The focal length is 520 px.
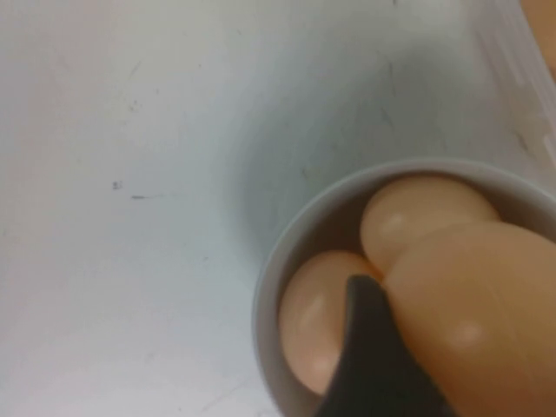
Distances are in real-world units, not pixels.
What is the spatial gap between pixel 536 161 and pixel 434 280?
11.8 centimetres

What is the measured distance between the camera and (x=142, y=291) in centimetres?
24.6

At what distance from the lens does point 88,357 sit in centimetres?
25.6

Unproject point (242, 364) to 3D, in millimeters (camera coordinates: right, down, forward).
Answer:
(-13, 69, 242)

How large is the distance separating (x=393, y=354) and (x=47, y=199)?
212mm

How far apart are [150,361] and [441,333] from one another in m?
0.177

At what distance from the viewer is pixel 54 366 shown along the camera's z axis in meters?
0.260

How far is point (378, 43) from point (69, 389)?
0.709 feet

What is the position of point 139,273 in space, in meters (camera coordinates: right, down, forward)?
(-0.061, 0.027, 0.246)

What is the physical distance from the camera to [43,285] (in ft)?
0.839

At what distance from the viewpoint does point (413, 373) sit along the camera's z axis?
74 millimetres

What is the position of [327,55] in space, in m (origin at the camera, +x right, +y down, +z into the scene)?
(0.023, -0.066, 0.218)

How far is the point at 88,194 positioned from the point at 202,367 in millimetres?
97

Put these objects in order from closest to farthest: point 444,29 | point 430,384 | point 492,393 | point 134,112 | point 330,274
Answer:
point 430,384 → point 492,393 → point 330,274 → point 444,29 → point 134,112

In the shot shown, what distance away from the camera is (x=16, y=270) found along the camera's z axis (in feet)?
0.845

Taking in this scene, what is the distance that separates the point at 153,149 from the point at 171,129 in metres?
0.013

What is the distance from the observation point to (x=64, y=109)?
243mm

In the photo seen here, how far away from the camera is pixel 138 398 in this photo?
25.4cm

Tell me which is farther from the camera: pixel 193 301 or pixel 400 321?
pixel 193 301

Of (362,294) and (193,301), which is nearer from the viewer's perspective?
(362,294)

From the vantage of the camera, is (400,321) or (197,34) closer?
(400,321)

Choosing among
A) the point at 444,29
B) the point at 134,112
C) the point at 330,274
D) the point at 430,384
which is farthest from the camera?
the point at 134,112

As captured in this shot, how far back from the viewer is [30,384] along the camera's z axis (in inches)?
10.38
